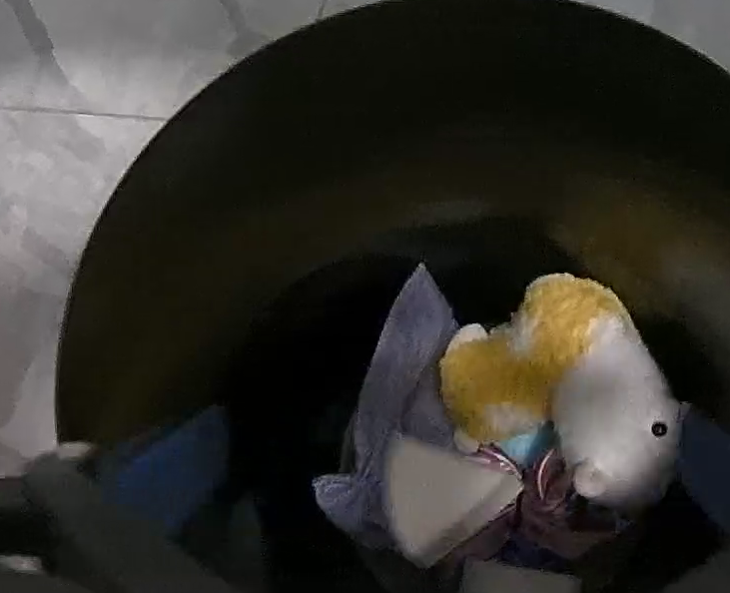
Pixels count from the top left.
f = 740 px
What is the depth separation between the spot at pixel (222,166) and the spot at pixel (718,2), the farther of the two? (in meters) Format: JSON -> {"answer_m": 0.275}
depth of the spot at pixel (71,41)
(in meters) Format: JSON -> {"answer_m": 0.628}
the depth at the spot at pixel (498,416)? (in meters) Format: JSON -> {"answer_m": 0.355}
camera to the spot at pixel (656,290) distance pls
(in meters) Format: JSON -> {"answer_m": 0.301}
